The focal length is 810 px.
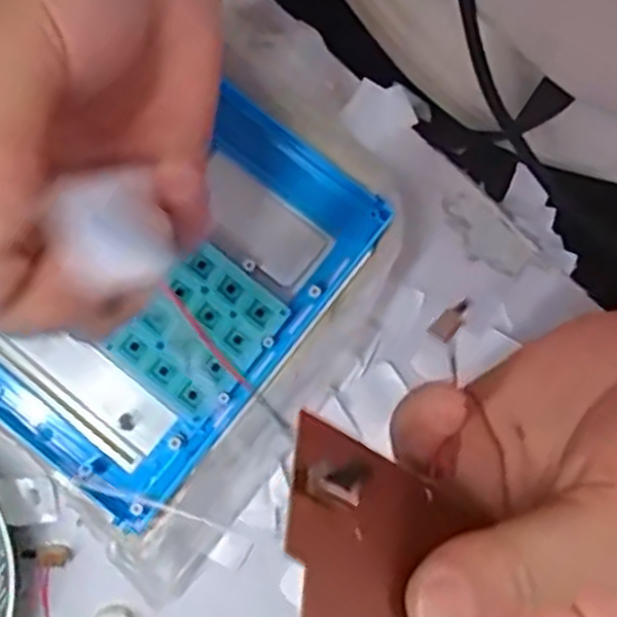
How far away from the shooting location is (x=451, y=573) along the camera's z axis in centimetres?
18.9

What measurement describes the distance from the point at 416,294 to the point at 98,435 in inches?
5.96

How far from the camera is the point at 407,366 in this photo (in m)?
0.361

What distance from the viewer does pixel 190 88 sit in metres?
0.234

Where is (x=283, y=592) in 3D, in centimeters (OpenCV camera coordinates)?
(-1.1, 12.1, 35.0)

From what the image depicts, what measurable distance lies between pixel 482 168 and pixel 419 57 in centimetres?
6.5

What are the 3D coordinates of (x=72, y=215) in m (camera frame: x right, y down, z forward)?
(-0.052, -0.020, 0.173)

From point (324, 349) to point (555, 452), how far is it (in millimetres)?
119

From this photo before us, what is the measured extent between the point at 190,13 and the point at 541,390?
148 millimetres

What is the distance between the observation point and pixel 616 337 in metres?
0.235

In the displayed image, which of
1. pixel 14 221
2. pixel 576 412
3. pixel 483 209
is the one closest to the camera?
pixel 14 221

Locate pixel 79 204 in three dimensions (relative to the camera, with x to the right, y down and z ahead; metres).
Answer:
(-0.050, -0.023, 0.174)

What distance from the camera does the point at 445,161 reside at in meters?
0.376

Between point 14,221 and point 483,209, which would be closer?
point 14,221

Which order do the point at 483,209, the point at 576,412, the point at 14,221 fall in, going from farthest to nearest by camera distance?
the point at 483,209 → the point at 576,412 → the point at 14,221

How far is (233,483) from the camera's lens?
33.3cm

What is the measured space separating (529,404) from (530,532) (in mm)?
51

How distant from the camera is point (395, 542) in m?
0.196

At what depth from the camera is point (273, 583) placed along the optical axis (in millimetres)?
349

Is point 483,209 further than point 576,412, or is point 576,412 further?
point 483,209

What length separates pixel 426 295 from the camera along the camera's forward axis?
368 mm

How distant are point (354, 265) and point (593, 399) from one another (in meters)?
0.124
